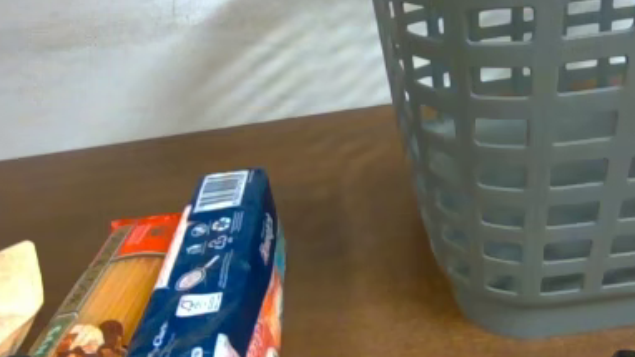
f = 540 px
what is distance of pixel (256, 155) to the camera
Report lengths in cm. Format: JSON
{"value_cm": 55.7}
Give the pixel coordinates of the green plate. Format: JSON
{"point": null}
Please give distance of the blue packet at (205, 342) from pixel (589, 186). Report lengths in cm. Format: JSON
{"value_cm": 17.9}
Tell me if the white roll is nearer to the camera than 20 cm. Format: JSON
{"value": null}
